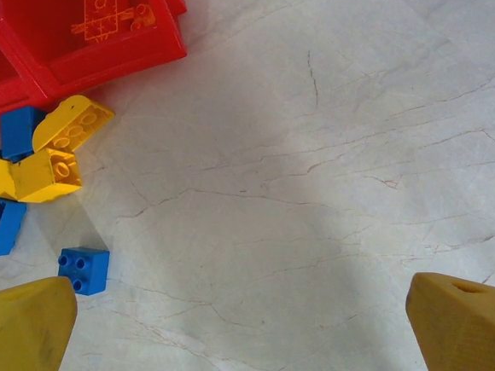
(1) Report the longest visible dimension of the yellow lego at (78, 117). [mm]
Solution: It comes to about 56 mm.
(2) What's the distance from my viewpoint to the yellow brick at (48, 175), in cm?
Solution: About 26.3 cm.
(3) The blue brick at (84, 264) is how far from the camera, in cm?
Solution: Roughly 25.4 cm from the viewpoint.
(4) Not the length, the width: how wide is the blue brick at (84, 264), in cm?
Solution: 3.6 cm or so.
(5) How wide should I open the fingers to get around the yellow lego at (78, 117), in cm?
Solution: Probably around 3.6 cm.
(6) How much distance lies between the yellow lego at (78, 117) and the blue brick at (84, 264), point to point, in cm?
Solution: Just about 11.5 cm.
